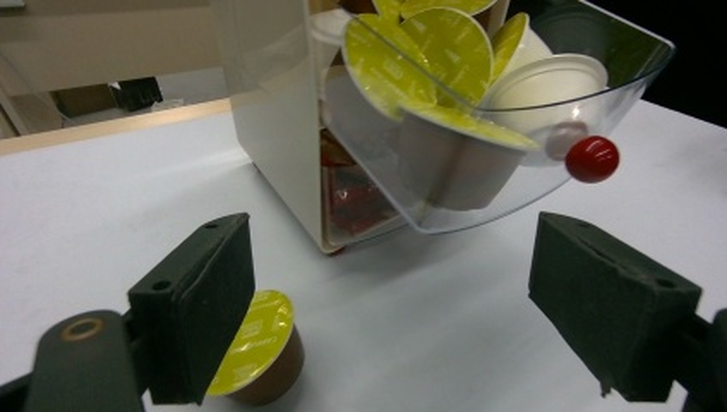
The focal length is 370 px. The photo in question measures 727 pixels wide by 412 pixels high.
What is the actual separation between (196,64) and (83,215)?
142.2cm

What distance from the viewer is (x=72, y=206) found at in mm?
290

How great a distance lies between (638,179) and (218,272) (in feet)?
1.262

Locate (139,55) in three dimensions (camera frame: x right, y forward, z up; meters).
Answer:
(-0.838, 1.381, 0.563)

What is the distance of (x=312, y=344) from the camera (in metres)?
0.204

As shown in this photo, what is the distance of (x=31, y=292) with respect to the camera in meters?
0.226

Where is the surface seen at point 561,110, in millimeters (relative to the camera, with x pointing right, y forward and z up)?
(66, 123, 32)

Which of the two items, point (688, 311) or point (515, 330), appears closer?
point (688, 311)

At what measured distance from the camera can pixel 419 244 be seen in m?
0.265

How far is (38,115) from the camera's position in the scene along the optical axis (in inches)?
57.81

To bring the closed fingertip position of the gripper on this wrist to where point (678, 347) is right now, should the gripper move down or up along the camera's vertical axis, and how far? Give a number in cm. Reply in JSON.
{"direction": "down", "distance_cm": 1.7}

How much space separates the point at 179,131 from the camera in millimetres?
391

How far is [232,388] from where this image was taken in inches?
5.84

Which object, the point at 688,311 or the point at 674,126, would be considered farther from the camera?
the point at 674,126

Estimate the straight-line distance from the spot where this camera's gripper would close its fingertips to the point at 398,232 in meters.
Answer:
0.163

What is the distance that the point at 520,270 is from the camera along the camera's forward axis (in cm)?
24.9

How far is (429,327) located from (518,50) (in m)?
0.150

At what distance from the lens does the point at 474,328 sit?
0.701 ft

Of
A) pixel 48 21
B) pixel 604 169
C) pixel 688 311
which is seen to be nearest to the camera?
pixel 688 311

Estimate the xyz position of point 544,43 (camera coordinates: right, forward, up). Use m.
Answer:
(0.094, 0.193, 0.085)

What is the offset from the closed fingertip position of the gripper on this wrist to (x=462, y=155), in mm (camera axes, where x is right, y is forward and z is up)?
(22, 7, 24)

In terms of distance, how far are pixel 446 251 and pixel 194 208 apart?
19.6cm

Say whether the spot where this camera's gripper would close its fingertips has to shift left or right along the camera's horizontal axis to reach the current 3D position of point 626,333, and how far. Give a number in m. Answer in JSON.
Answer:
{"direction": "right", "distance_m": 0.038}

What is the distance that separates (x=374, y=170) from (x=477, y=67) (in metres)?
0.069

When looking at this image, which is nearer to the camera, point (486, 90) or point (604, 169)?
point (604, 169)

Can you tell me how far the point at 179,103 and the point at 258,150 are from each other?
74.32 inches

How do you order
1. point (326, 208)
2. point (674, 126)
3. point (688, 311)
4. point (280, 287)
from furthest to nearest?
point (674, 126), point (280, 287), point (326, 208), point (688, 311)
